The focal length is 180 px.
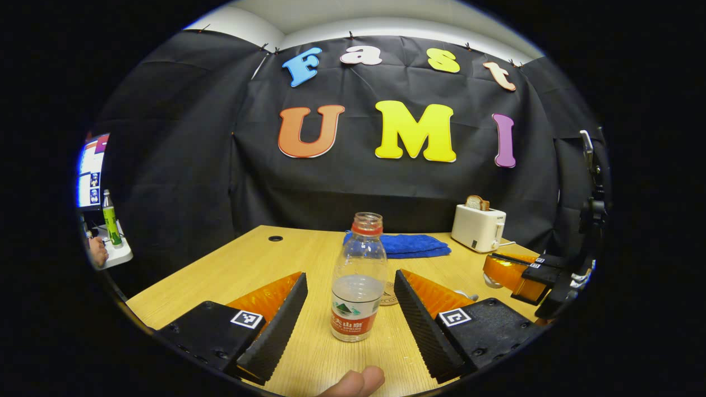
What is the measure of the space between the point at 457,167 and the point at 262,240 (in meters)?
0.831

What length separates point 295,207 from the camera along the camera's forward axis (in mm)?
724

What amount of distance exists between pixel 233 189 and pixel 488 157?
1.208 m

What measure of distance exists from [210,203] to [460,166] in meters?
1.117

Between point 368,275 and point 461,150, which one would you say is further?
point 461,150

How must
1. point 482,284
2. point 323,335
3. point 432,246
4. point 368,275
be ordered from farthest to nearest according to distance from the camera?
point 432,246
point 482,284
point 323,335
point 368,275

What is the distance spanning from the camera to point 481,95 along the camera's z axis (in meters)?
0.601

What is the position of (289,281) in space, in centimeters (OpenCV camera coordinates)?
(-4.9, 7.3, 11.9)

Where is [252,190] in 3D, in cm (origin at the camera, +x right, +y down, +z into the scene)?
(-46.9, -4.3, 74.5)

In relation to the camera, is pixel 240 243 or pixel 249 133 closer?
pixel 240 243

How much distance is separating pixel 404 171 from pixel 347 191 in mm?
241

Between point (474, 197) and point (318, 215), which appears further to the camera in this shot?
point (318, 215)

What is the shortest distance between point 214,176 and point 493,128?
4.367ft

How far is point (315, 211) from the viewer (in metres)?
0.721

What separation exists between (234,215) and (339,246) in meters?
0.568

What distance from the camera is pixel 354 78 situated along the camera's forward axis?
26.20 inches

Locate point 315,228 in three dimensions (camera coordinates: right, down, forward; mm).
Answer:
(-158, 143, 730)

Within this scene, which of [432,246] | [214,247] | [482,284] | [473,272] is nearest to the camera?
[482,284]

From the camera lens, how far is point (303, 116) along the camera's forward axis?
70.0cm

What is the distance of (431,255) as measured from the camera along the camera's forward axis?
0.481 m

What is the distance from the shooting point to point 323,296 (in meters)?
0.292

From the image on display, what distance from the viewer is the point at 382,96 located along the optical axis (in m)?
0.659

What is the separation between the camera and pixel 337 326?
0.170m
